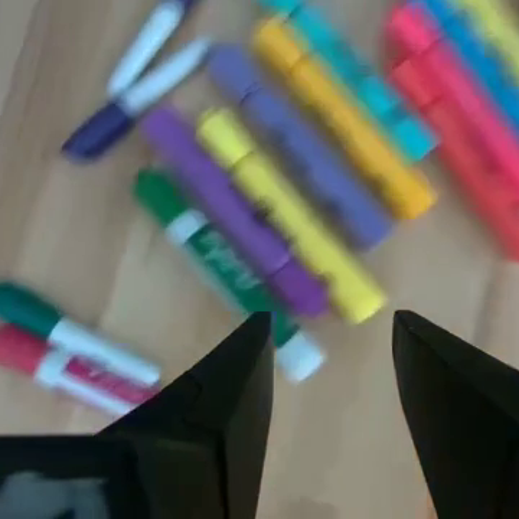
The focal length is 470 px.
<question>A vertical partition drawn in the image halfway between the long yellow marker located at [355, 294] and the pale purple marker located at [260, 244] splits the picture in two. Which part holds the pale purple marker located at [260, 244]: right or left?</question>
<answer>left</answer>
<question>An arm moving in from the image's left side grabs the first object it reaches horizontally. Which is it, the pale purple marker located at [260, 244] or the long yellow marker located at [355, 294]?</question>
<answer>the pale purple marker</answer>
